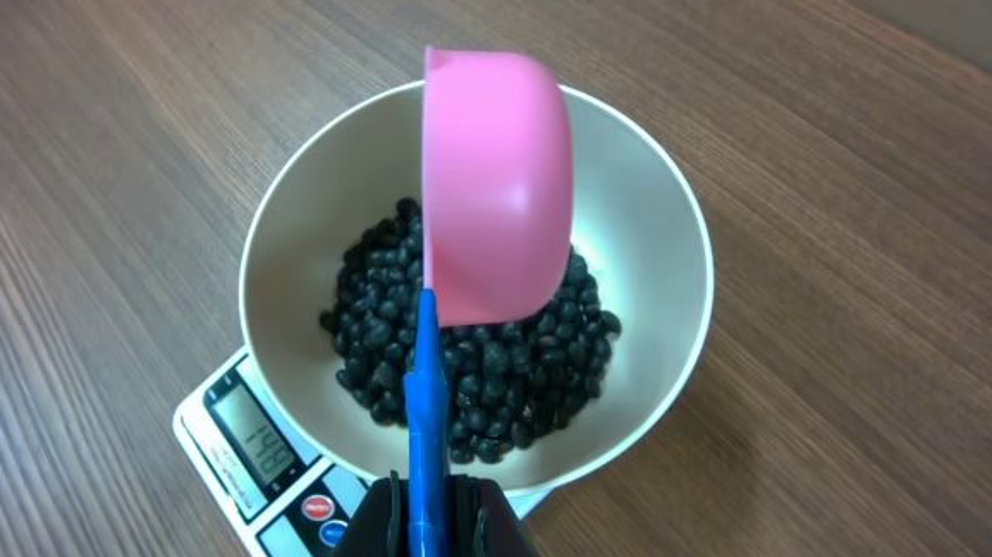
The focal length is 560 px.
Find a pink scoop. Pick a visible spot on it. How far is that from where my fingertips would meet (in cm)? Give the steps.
Where the fingertips would meet: pixel (438, 508), depth ≈ 9.5 cm
Pink scoop: pixel (497, 133), depth ≈ 12.2 cm
Ahead = object depth − fingertip depth = 12.2 − 9.5 = 2.7 cm
Right of the fingertips ≈ 1.3 cm
Down from the fingertips ≈ -7.2 cm
Straight-line distance = √(ahead² + right² + down²) = √(2.7² + 1.3² + (-7.2)²) = 7.8 cm
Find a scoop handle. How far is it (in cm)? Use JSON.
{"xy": [423, 382], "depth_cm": 9.0}
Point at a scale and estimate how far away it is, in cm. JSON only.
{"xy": [286, 494], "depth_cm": 25.8}
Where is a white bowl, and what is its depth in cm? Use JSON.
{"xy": [339, 184], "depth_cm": 24.4}
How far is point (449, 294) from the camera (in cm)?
13.2
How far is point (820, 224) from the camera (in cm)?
29.6
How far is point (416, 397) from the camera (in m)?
0.088
